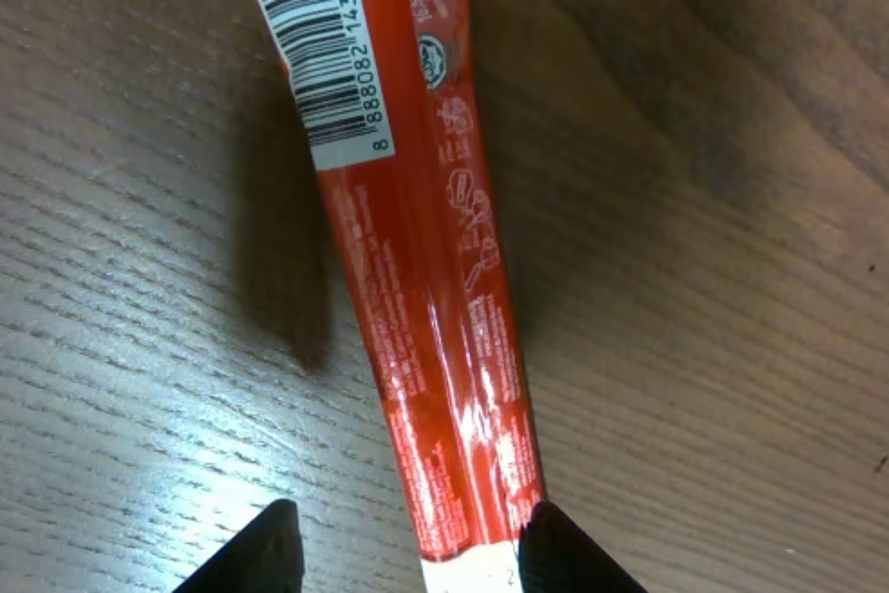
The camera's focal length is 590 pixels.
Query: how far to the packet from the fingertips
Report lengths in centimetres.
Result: 7.4 cm
